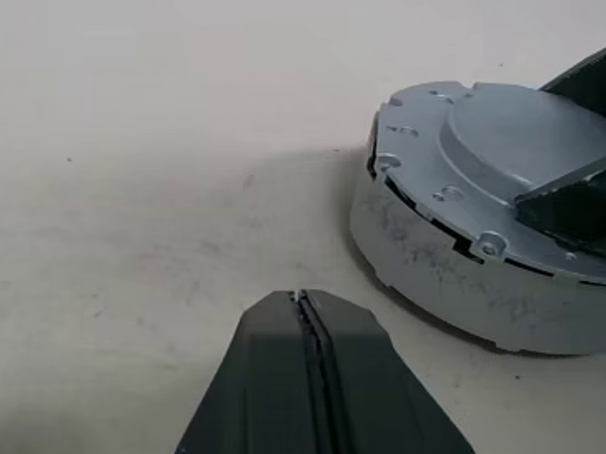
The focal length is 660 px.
Where along the depth axis is pixel 183,384, counting from the camera? Roughly is fine.

14 cm

Where along the depth axis is pixel 523,185, counting from the camera? Roughly is fine.

16 cm

Where along the depth axis is pixel 540,175, counting from the camera? Roughly is fine.

16 cm

Where along the depth axis is pixel 250,168, counting from the camera? Roughly is fine.

22 cm

Where along the depth axis is pixel 598,69, counting from the camera? Roughly is fine.

19 cm

Where along the depth axis is pixel 553,88, counting from the camera? Roughly is fine.

20 cm

